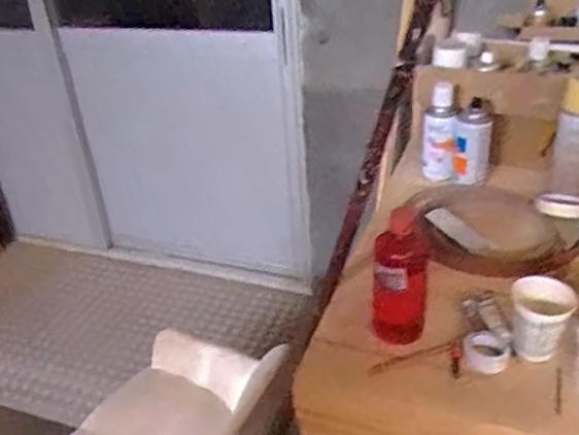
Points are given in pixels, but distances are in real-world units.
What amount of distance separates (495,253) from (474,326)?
0.768 feet

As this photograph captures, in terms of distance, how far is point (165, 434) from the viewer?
1476mm

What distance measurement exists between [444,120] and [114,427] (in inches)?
43.92

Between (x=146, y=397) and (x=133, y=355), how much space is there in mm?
697

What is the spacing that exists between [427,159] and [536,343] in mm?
504

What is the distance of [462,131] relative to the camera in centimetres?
109.7

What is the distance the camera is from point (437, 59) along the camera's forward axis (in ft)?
3.720

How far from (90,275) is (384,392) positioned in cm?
225.0

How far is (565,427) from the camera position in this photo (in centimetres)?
66.9

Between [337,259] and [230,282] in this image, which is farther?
[230,282]

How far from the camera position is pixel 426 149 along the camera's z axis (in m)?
1.154

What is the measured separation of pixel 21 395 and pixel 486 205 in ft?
6.141

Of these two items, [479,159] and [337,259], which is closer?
[337,259]

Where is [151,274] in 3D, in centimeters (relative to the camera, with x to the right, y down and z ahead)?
(-62.8, 26.1, 273.8)

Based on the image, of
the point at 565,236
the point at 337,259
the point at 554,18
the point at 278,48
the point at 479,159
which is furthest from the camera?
the point at 278,48

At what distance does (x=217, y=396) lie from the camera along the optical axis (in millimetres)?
1461

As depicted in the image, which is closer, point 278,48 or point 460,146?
point 460,146

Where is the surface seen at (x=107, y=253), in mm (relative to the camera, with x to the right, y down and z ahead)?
(-853, 167, 2814)

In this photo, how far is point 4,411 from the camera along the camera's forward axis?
84.85 inches

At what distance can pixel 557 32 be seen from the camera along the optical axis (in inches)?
55.58

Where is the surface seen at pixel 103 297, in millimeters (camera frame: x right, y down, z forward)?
(-768, 330, 2478)

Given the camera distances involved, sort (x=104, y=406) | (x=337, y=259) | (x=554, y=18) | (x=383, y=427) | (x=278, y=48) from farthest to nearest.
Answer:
(x=278, y=48) → (x=104, y=406) → (x=554, y=18) → (x=337, y=259) → (x=383, y=427)

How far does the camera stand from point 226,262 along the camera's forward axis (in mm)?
2741
